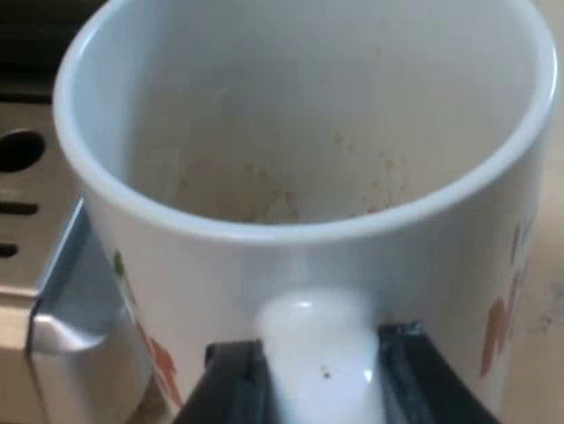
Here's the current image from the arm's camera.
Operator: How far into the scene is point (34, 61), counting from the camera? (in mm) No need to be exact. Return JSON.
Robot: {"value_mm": 306}
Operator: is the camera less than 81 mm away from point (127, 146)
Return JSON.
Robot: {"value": false}
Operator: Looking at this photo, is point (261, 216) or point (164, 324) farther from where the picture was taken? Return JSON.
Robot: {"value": "point (261, 216)"}
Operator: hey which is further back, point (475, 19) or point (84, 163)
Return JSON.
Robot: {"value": "point (475, 19)"}
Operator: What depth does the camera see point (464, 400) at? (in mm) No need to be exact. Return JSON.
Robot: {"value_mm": 87}
